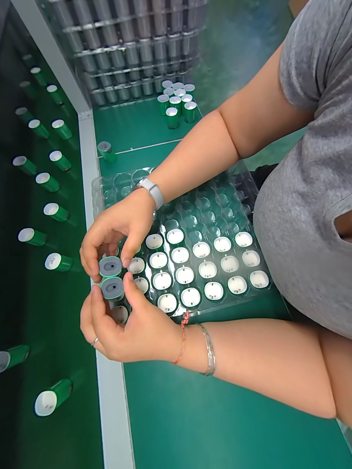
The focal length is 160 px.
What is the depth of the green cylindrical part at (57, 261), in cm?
32.0
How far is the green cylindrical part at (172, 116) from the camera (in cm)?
42.3
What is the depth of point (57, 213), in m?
0.34
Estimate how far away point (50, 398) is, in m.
0.23
